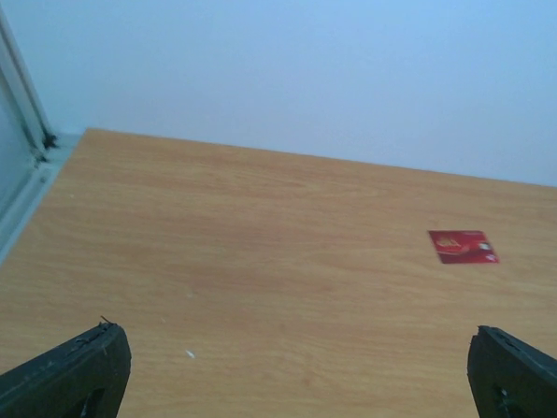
The distance from the fingertips to the red card is 43.5 cm.
